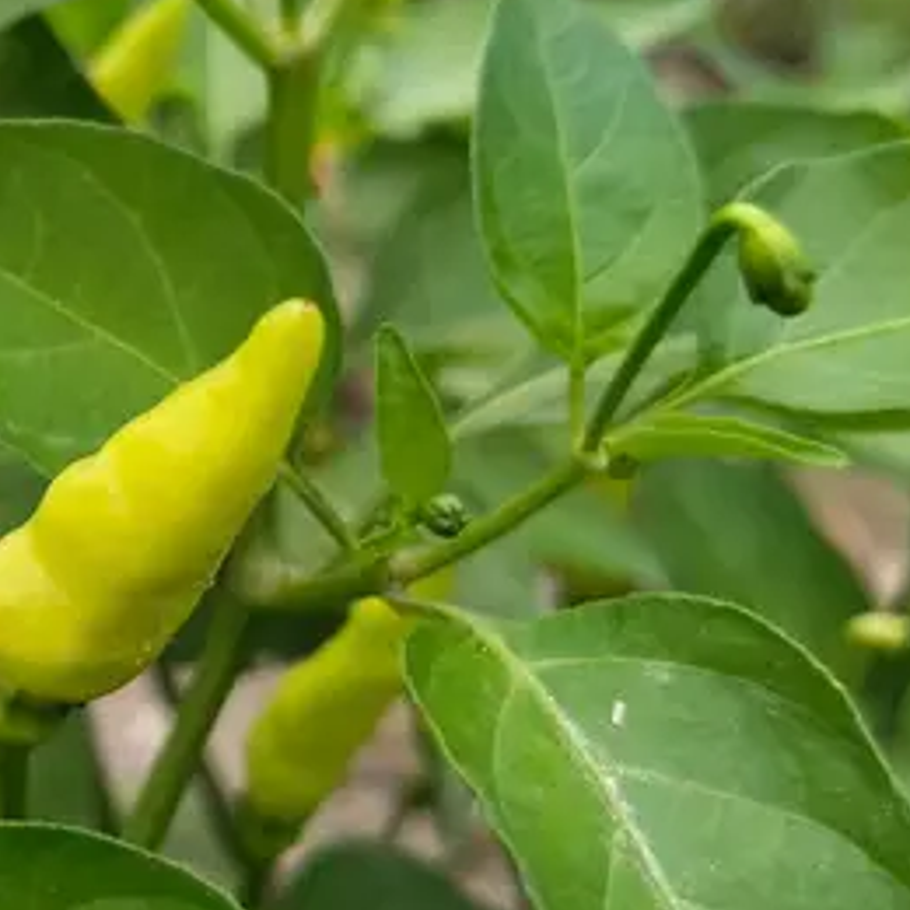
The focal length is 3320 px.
**Question:** distance from camera to the yellow chili pepper at pixel (141, 523)?
a. 24.9 cm
b. 49.6 cm
**Answer:** a.

**Question:** distance from camera to the broad green leaf at pixel (50, 264)?
a. 26.8 cm
b. 14.9 cm
c. 48.2 cm
d. 86.6 cm
**Answer:** a.

**Question:** distance from camera to the spot at pixel (208, 218)?
a. 201.5 cm
b. 102.9 cm
c. 26.8 cm
d. 52.5 cm
**Answer:** c.

**Question:** distance from camera to the spot at pixel (407, 547)?
a. 27.6 cm
b. 95.0 cm
c. 51.2 cm
d. 176.1 cm
**Answer:** a.

**Question:** distance from camera to the spot at pixel (894, 176)?
a. 78.9 cm
b. 27.1 cm
c. 46.2 cm
d. 15.9 cm
**Answer:** b.

